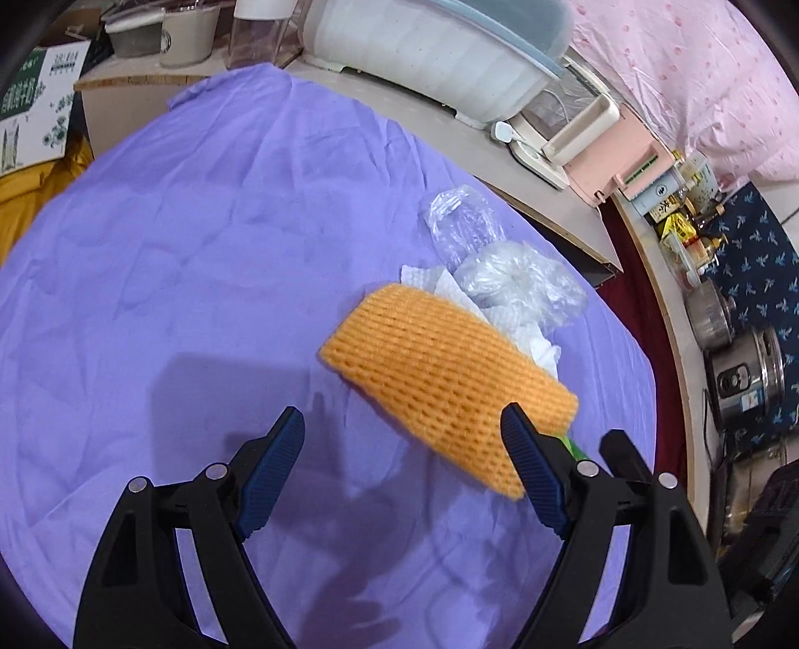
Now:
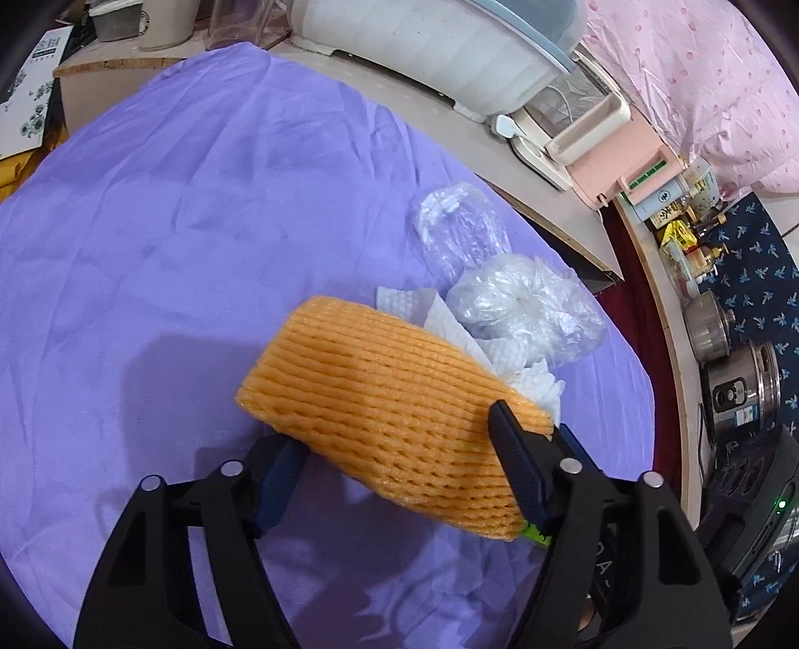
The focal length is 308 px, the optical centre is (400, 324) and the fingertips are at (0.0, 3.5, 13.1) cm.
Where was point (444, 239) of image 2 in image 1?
[450, 232]
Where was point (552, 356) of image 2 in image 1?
[544, 322]
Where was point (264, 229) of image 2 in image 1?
[305, 224]
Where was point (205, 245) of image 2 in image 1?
[258, 235]
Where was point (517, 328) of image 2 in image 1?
[511, 297]
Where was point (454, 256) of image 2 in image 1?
[458, 246]
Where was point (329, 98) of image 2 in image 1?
[346, 115]
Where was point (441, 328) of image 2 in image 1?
[447, 296]
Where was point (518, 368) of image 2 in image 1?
[513, 327]
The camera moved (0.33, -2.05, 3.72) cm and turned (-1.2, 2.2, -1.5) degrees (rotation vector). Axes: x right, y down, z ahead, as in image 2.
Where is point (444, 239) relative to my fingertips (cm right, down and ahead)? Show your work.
Same point in image 1: (450, 232)
Lens distortion: too large to triangulate
Depth ≈ 16.3 cm
Right of the camera = (x − centre x) × depth ÷ focal length = (444 − 400) × 16.3 ÷ 308 = 2.3 cm
Down from the camera = (y − centre y) × depth ÷ focal length = (239 − 324) × 16.3 ÷ 308 = -4.5 cm
From the fingertips = (right, down, depth) − fingertips = (2.3, -4.5, 16.3) − (0.0, 3.5, 13.1) = (2.3, -8.0, 3.2) cm
Is that point where the fingertips would close? no
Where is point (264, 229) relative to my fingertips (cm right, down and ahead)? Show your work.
Same point in image 1: (305, 224)
Lens distortion: too large to triangulate
Depth ≈ 13.3 cm
Right of the camera ≈ -6.6 cm
Down from the camera ≈ -4.6 cm
From the fingertips = (right, down, depth) − fingertips = (-6.6, -4.6, 13.3) − (0.0, 3.5, 13.1) = (-6.6, -8.1, 0.2) cm
Is that point where the fingertips would close? no
